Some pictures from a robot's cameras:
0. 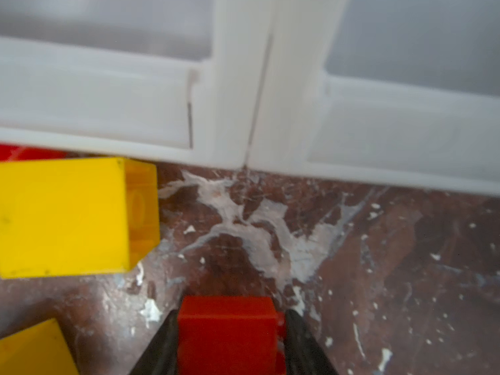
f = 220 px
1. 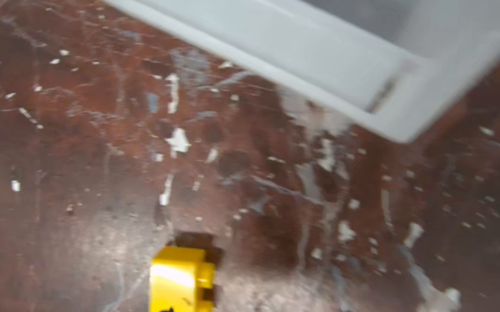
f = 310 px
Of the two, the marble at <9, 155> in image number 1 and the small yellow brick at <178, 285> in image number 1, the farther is the marble.
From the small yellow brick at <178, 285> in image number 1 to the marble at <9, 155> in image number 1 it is 10.1cm.
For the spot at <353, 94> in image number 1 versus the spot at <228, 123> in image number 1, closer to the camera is the spot at <353, 94> in image number 1.
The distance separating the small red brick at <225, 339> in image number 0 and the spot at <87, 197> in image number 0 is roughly 6.6cm.
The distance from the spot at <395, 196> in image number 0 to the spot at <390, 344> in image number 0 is 6.4cm.
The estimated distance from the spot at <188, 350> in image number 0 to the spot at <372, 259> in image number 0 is 8.6cm.
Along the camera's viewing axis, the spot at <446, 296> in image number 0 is 11.0cm out.
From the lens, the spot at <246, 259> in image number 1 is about 14.3cm away.
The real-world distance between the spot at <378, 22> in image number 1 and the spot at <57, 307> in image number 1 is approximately 19.1cm.
